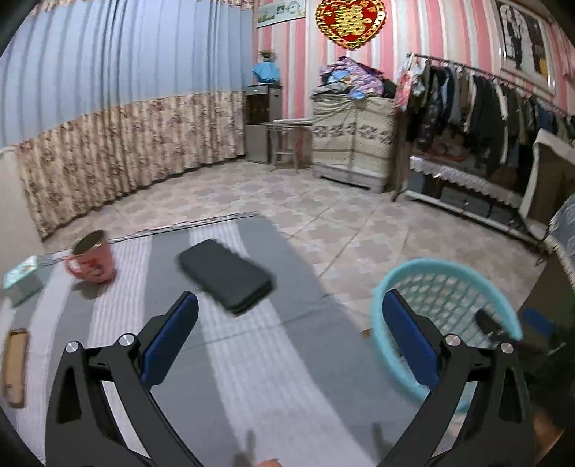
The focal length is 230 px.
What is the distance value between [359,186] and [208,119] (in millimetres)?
1883

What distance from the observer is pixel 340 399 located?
6.46 inches

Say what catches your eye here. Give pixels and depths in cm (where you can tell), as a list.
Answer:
- grey striped tablecloth (252, 363): 20.1 cm
- basket (446, 268): 29.6 cm
- teal box (22, 279)
- black phone-like slab (225, 277): 29.1 cm
- pink mug (93, 258)

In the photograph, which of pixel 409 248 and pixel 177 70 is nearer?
pixel 409 248

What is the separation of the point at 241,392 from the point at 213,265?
184 mm

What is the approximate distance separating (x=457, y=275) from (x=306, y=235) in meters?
1.03

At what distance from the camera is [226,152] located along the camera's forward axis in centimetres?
271.3

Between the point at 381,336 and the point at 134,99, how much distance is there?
8.286 feet

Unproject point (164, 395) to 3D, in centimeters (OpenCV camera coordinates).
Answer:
(-12.1, 16.0, 15.5)

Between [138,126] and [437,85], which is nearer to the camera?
[437,85]

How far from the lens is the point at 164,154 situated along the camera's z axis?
6.921 feet

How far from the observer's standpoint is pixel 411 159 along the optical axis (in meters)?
1.64

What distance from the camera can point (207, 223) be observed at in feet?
1.43

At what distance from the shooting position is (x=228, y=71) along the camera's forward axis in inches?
86.67

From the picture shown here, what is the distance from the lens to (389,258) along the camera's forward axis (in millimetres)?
1108

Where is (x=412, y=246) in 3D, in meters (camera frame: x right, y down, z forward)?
(0.741, 0.079, 1.199)

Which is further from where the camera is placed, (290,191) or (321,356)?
(290,191)

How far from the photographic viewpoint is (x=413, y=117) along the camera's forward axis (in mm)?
1582
